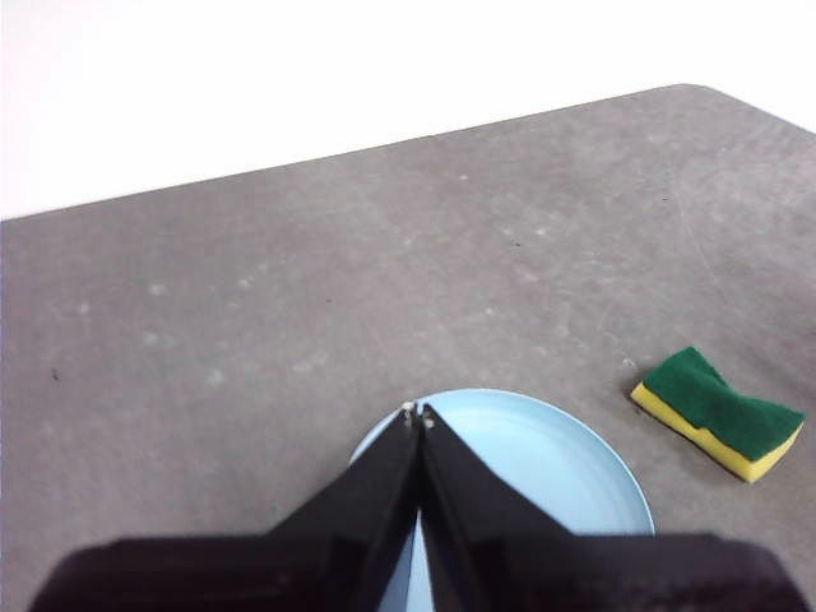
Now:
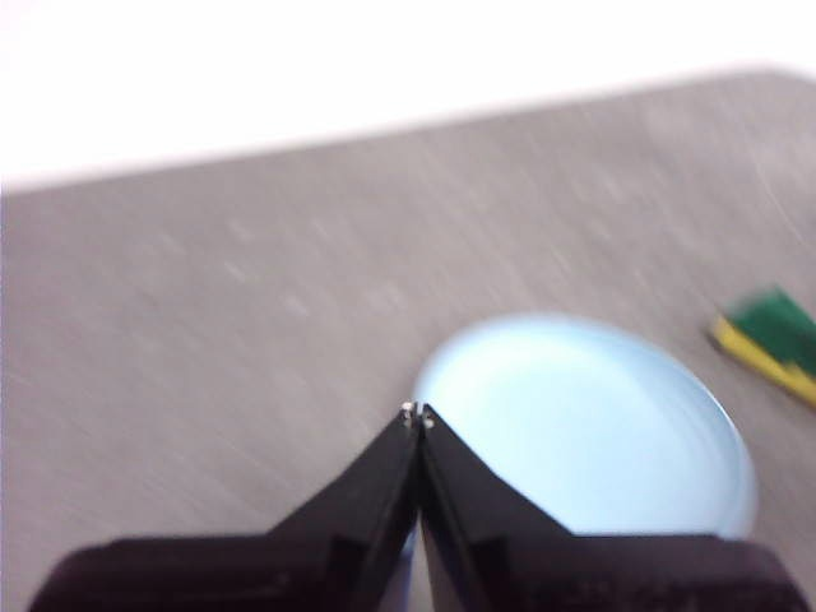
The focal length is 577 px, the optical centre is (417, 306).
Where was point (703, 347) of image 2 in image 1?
[624, 410]
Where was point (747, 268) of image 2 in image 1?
[667, 318]
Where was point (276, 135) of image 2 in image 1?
[196, 169]
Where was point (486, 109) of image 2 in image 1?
[417, 135]
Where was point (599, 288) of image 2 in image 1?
[527, 345]
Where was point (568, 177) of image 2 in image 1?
[497, 216]
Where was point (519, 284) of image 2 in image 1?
[449, 343]
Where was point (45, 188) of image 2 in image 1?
out of view
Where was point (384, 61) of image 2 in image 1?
[309, 92]
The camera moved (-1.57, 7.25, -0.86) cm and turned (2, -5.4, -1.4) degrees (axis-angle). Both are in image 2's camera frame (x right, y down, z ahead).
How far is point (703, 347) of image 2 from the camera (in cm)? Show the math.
Same point in image 1: (624, 410)
Lens distortion: small
Without the rotation = (624, 410) rotated by (-2, 5.4, 1.4) degrees = (686, 441)
Disparity in y = 441 - 347 = 94 px
Pixels from centre = 441 - 306 = 135 px
Depth = (focal length * move down - pixels from centre * move ahead) / disparity = (577 * 7.25 - 135 * (-0.86)) / 94 = (4183.25 - (-116.1)) / 94 = 4299.35 / 94 = 45.7 cm
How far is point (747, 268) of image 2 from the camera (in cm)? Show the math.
Same point in image 1: (667, 318)
Lens distortion: small
Without the rotation = (667, 318) rotated by (-2, 5.4, 1.4) degrees = (734, 346)
Disparity in y = 346 - 268 = 78 px
Pixels from centre = 346 - 306 = 40 px
Depth = (focal length * move down - pixels from centre * move ahead) / disparity = (577 * 7.25 - 40 * (-0.86)) / 78 = (4183.25 - (-34.4)) / 78 = 4217.65 / 78 = 54.1 cm
